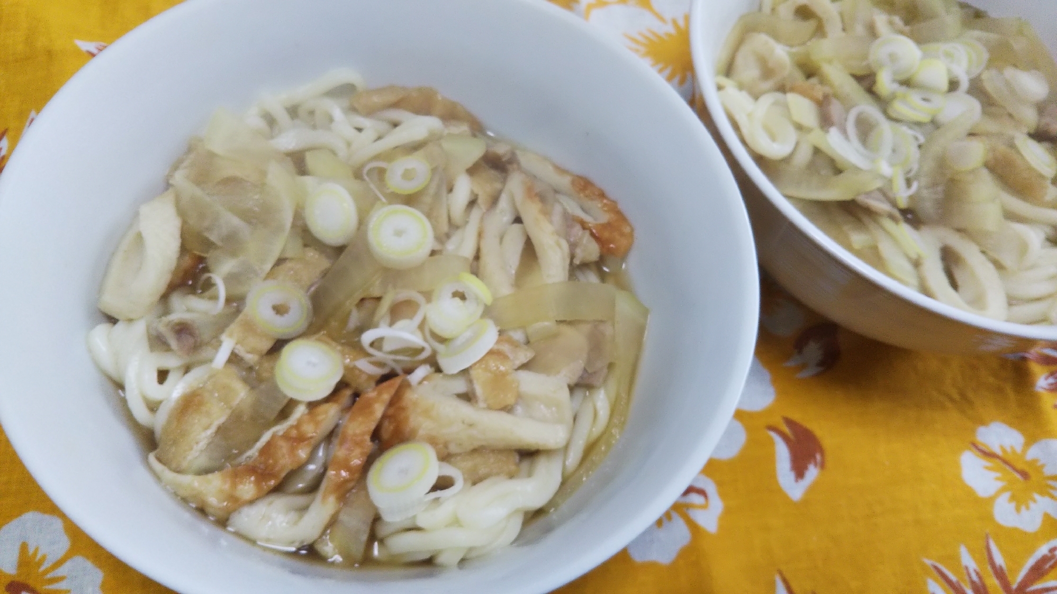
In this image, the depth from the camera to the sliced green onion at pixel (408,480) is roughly 198 mm.
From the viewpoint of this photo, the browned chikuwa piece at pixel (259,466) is 204 mm away.
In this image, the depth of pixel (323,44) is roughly 248 mm.
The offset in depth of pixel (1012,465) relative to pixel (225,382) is 44 mm.
